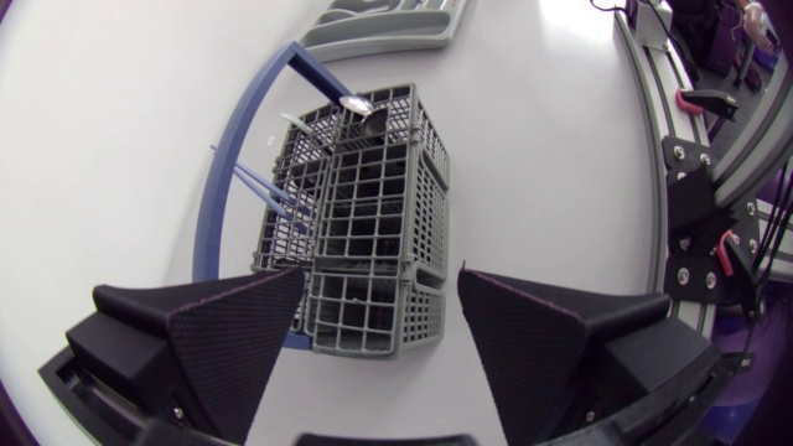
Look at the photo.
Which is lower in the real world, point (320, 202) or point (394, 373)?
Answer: Point (394, 373)
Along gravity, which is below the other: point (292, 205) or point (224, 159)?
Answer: Point (292, 205)
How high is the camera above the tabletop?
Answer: 281 millimetres
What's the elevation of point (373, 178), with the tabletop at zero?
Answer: 116 millimetres
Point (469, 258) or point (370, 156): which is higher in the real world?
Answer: Point (370, 156)
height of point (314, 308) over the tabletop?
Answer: 121 millimetres
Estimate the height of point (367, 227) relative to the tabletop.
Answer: 112 millimetres
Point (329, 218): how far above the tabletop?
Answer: 122 millimetres
